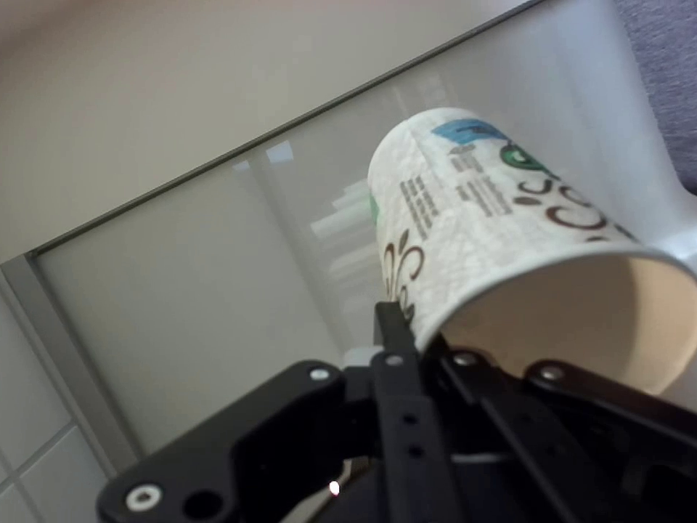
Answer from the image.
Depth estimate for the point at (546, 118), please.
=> 137 cm
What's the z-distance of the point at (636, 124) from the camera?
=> 137 cm
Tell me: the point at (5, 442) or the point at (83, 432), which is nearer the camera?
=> The point at (5, 442)
